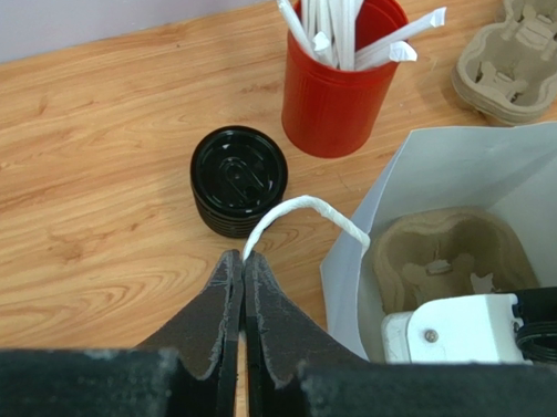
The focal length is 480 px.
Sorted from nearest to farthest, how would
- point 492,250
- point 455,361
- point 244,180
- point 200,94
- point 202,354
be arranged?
point 202,354 → point 455,361 → point 492,250 → point 244,180 → point 200,94

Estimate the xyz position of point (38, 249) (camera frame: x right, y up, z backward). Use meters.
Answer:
(-0.256, -0.044, -0.491)

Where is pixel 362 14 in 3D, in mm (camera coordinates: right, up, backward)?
(80, 185, -461)

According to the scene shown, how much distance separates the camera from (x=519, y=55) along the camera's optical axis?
54.7cm

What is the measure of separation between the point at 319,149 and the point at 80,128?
0.28m

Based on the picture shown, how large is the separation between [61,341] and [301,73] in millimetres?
347

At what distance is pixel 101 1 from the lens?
548mm

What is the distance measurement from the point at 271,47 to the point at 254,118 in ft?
0.36

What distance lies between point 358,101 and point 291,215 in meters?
0.14

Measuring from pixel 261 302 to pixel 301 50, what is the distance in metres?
0.35

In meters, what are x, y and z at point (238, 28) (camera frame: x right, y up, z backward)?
(-0.052, 0.233, -0.612)

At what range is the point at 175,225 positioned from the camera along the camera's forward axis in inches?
19.97

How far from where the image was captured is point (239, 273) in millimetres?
121

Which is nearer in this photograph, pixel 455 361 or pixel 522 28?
pixel 455 361

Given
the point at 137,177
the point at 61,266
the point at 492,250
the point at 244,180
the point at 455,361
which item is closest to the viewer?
the point at 455,361

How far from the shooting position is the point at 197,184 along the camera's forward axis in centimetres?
42.2

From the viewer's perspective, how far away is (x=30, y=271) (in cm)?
48.2

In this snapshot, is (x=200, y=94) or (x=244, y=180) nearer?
(x=244, y=180)

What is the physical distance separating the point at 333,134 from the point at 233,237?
149 millimetres

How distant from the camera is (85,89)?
56.9 cm

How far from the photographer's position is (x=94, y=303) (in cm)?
47.3

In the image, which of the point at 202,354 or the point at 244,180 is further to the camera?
the point at 244,180

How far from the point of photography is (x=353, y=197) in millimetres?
527
